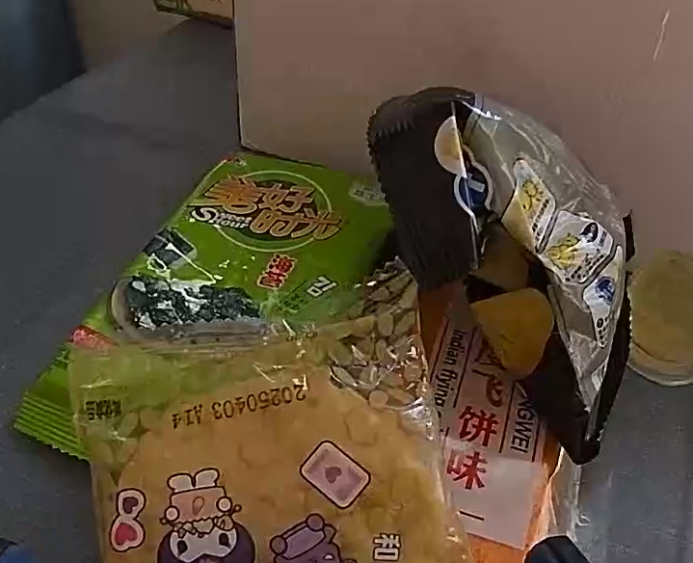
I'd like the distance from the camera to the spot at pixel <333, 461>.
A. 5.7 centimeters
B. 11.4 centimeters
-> B
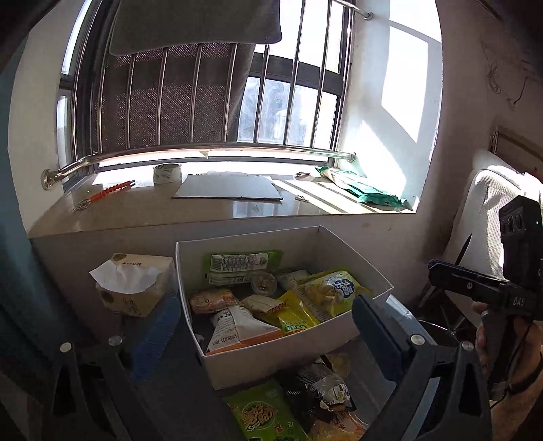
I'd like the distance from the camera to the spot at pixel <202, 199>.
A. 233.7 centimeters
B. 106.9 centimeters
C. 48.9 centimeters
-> C
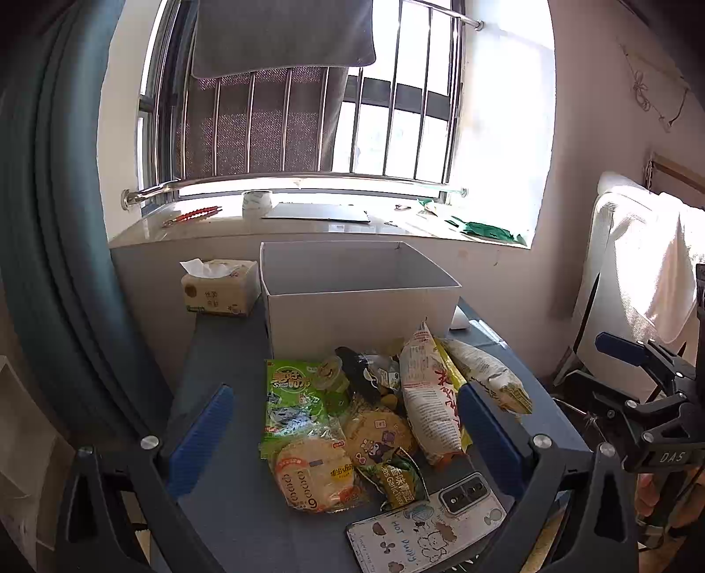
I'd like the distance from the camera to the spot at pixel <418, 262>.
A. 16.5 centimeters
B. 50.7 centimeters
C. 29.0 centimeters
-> B
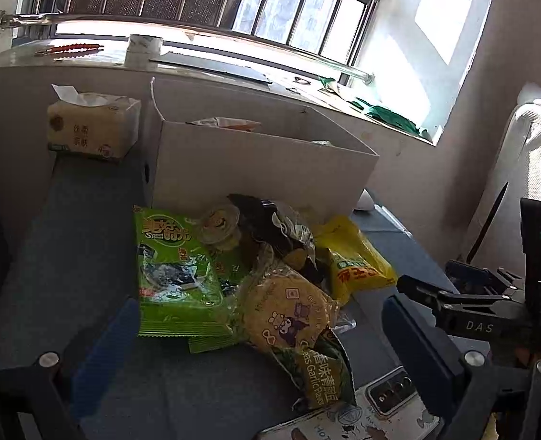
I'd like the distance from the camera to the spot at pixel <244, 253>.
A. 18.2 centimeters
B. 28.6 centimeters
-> B
